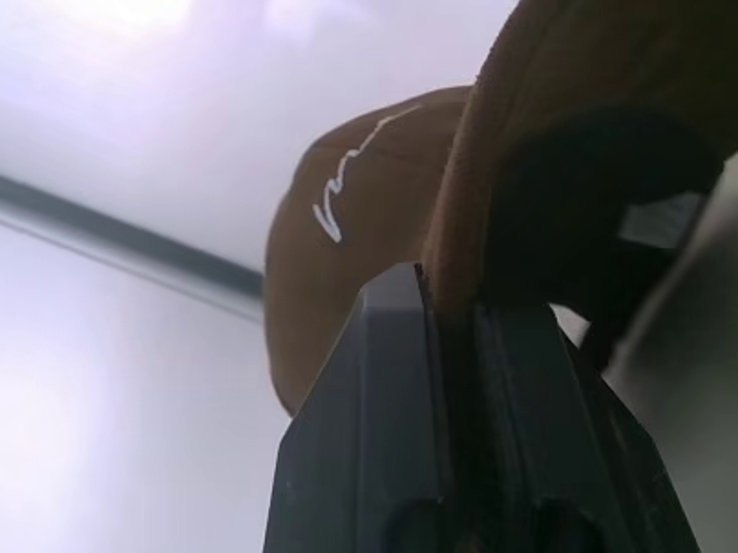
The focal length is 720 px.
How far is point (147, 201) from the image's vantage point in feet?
2.911

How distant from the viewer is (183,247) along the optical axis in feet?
2.895

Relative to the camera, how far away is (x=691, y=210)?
16.9 centimetres

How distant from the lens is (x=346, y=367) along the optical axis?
2.84 inches

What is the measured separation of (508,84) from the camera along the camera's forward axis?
0.077m

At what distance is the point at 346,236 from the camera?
0.158 m

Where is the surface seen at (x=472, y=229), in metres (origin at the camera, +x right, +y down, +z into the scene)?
(0.012, -0.005, 0.081)

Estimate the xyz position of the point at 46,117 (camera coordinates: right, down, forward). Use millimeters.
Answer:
(-374, -185, 828)

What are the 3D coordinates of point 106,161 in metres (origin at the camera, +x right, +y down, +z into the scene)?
(-0.312, -0.137, 0.856)

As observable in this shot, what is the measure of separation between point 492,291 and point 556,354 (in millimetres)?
11

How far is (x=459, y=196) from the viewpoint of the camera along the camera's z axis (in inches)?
3.17

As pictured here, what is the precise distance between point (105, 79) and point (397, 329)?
0.800m

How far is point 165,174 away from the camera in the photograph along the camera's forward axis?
85.6 cm

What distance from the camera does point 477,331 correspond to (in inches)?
3.02

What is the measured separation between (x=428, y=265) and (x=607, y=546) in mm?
36

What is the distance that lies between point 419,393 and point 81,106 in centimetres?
83.9
